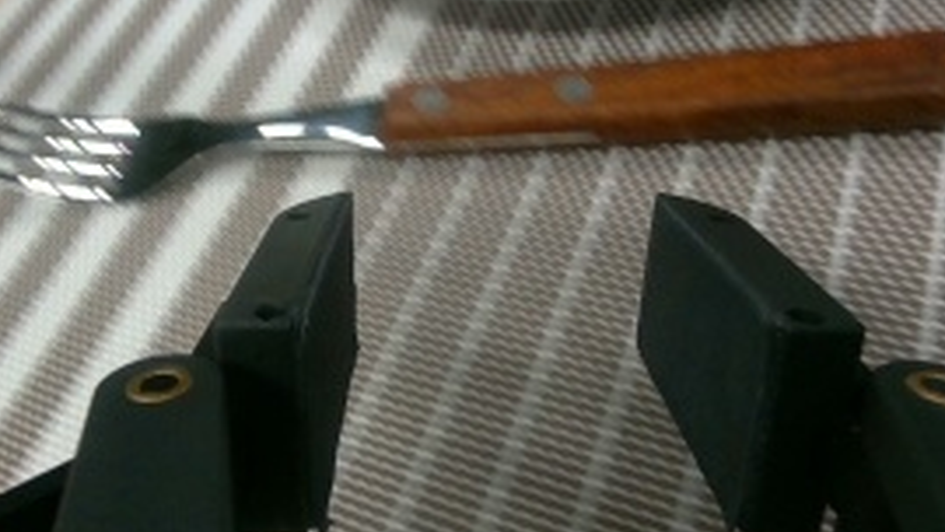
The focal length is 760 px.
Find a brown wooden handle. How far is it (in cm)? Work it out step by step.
Pixel: (873, 82)
Edge pixels: (672, 61), (676, 138)
Size in pixels = √((676 − 672)² + (138 − 61)²) = 77 px
True size ≈ 1.3 cm
Depth = focal length × true size / size in pixels = 760 × 1.3 / 77 = 12.8 cm
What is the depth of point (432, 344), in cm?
12.8
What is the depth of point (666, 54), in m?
0.148
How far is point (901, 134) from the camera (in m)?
0.125
